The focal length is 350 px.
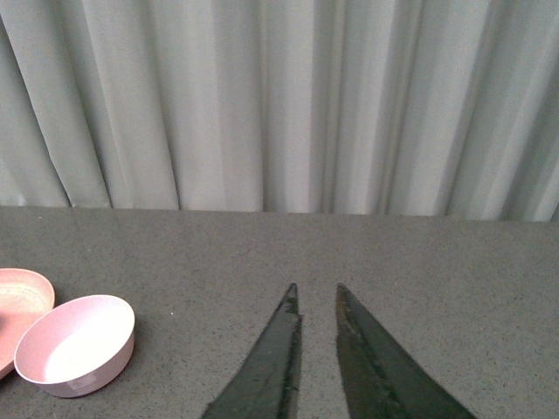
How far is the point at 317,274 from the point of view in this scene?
54.8 centimetres

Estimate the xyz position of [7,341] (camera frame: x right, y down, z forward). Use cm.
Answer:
(-34.3, 16.2, 43.4)

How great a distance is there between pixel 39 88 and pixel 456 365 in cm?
74.6

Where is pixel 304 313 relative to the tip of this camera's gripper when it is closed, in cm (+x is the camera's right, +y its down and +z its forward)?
(2.6, 11.5, 37.7)

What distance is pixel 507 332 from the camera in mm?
451

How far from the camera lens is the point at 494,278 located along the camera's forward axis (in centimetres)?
54.2

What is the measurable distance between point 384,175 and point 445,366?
39.9 cm

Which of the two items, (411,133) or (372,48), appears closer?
(372,48)

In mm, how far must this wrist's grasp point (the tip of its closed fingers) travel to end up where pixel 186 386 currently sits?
351

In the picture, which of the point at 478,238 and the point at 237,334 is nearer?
the point at 237,334

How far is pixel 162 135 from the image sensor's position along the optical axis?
645mm

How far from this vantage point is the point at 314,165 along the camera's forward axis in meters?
0.677

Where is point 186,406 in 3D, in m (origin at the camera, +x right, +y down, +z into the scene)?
(-0.099, 0.205, 0.366)

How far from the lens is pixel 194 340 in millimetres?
441

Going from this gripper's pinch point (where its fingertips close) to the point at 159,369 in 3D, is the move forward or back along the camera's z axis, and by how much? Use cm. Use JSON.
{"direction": "forward", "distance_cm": 30.3}

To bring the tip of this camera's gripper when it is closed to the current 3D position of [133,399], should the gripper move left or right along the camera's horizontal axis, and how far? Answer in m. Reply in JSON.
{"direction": "left", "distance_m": 0.167}

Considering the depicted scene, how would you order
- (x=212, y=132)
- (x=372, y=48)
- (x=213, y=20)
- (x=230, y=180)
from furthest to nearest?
(x=230, y=180), (x=212, y=132), (x=372, y=48), (x=213, y=20)

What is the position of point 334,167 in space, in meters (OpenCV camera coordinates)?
(0.110, -0.095, 0.712)

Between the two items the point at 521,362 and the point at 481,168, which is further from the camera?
the point at 481,168

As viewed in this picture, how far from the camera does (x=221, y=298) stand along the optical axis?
50.5 cm

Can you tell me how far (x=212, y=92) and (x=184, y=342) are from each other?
402mm

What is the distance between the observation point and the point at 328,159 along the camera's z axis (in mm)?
699

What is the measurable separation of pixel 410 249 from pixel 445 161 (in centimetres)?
19.0

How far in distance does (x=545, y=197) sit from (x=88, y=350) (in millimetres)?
819

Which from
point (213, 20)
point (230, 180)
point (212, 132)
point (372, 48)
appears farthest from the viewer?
point (230, 180)

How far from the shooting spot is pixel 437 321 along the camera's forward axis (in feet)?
1.532

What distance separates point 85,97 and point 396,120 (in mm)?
576
